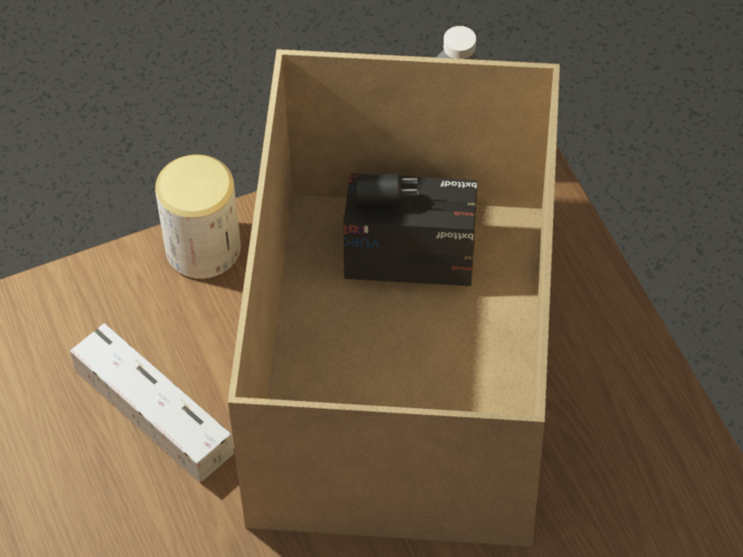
Between the box at pixel (413,234) and point (566,107), the one that lies farther from the camera is point (566,107).
The picture puts the charger at pixel (382,190) at a depth of 2.03 metres.
The Euclidean distance from the can at pixel (198,216) to the box at pixel (413,234) measures 0.20 metres.
In the real scene, point (250,43) and point (227,194) are separated by 1.19 metres, point to point.
The range from the camera to the can at pixel (198,216) is 2.02 metres.
The distance from the camera to point (456,160) is 2.10 metres.
From where the picture was taken, point (9,347) is about 2.07 metres away.
Point (102,373) sits 2.01 metres from the camera.
